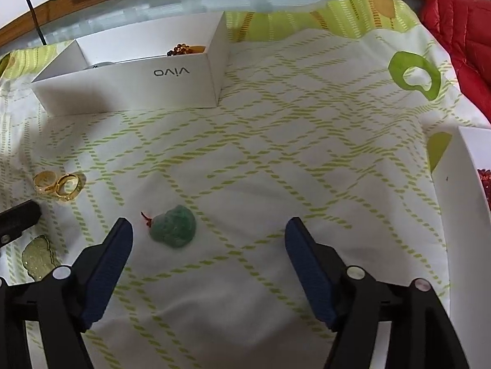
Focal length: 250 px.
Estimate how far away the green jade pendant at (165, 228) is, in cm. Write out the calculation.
Actual span ≈ 2.7 cm
Endpoints: (148, 232), (196, 223)
Span in the image = √((196 - 148)² + (232 - 223)²) = 49 px
Depth = focal length · actual span / span in the image = 250 · 2.7 / 49 = 13.8 cm
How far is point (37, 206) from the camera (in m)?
0.143
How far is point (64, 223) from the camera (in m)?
0.143
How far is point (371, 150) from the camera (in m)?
0.134
